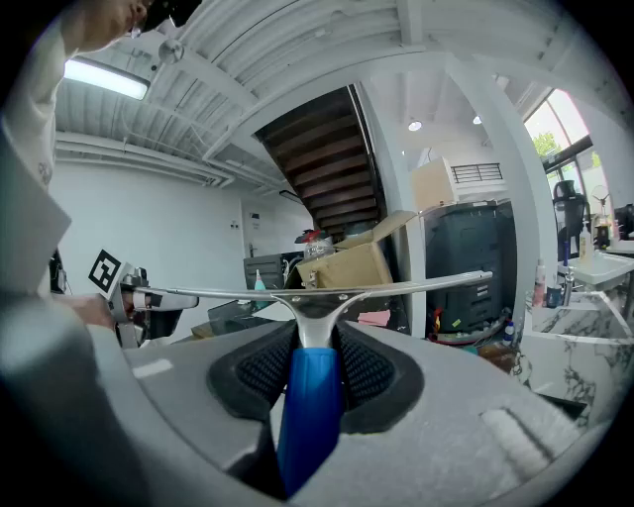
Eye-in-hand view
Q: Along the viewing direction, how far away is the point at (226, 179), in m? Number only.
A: 2.13
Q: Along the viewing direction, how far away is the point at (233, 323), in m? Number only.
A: 0.60
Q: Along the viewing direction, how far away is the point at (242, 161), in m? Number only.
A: 2.03
